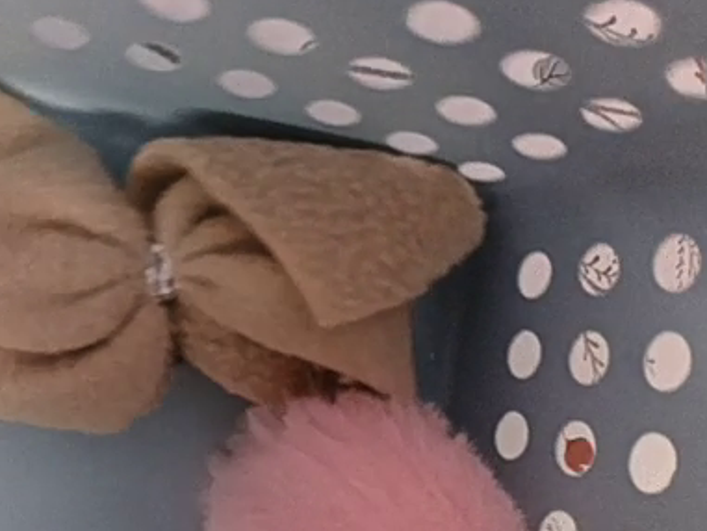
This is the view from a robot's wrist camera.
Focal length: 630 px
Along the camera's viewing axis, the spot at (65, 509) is 9.4 cm out.
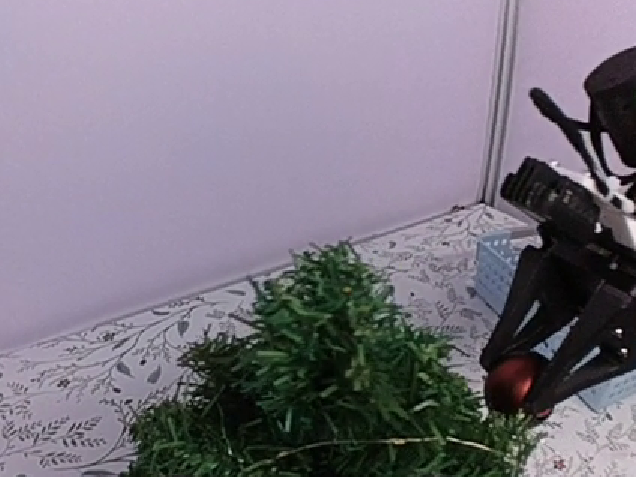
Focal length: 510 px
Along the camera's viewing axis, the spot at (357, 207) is 83.1 cm out.
